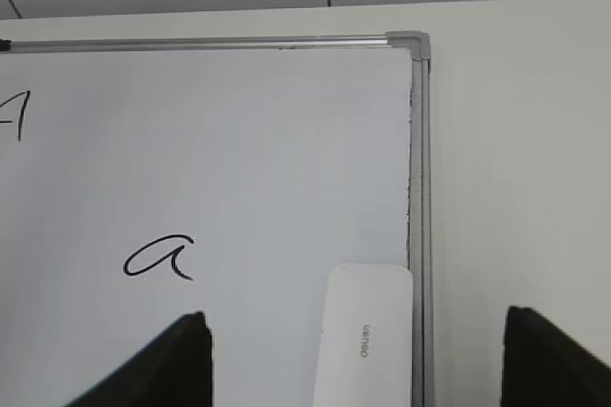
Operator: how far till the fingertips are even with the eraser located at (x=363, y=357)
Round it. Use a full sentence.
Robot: In the gripper's forward direction, the gap from the tips to the eraser located at (x=363, y=357) measures 19 cm.
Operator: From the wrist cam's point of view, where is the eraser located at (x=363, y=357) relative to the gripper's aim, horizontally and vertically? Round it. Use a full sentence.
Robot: For the TCP to aim directly at the eraser located at (x=363, y=357), the required in-plane correction is 1 cm to the right and 14 cm down.
